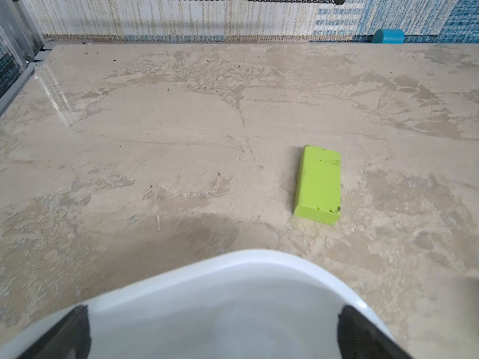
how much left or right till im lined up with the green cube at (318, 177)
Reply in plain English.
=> For the fingers to line up with the green cube at (318, 177), the hand should shift 7.8 cm to the right.
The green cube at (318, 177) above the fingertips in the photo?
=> Yes.
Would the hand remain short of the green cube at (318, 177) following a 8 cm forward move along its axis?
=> yes
